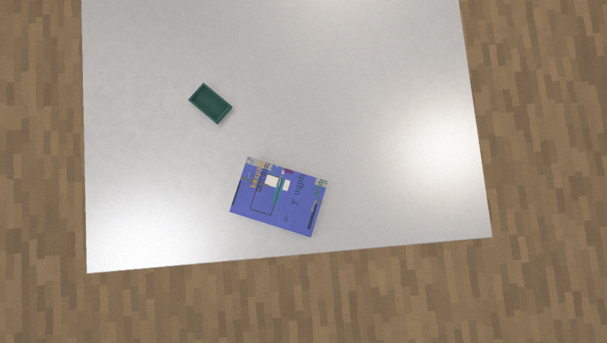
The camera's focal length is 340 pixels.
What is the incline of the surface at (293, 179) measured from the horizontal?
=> 0 deg.
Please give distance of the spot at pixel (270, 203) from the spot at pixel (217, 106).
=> 250 millimeters.
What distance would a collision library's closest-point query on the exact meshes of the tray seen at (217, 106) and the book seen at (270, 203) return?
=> 107 millimeters.
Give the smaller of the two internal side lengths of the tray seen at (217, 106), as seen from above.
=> 43 millimeters.
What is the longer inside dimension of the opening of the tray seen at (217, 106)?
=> 74 millimeters.
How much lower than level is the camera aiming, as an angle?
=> 84 deg.
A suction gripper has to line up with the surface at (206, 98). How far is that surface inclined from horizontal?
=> 0 deg.
